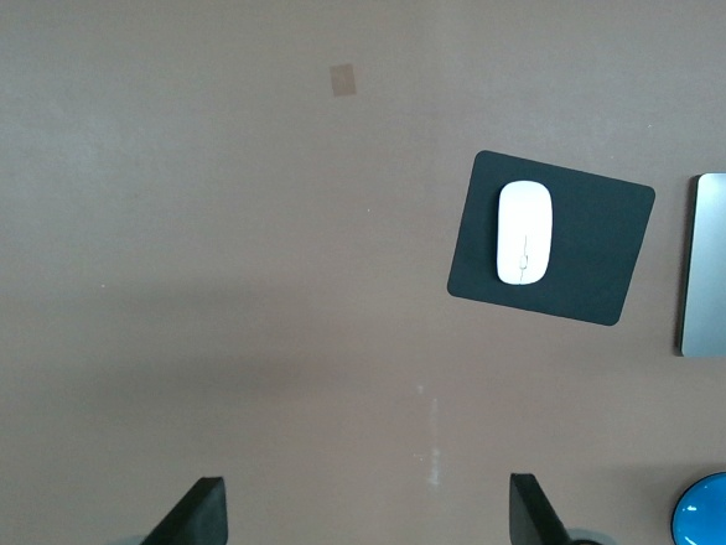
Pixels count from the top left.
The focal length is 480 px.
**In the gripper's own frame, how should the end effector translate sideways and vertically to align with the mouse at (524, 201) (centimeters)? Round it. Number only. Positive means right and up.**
14, 14

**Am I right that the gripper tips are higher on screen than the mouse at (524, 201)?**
no

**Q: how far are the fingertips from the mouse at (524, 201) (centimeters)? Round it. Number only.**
41

